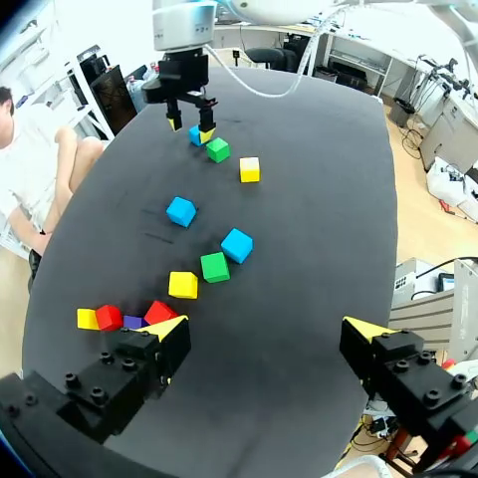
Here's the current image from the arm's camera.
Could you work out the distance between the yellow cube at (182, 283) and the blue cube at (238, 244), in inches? 3.4 in
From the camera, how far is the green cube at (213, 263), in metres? 0.257 m
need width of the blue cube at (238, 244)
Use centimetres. 3.5 cm
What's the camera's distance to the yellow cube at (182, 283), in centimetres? 24.5 cm
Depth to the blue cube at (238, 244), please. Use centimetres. 26.7 cm
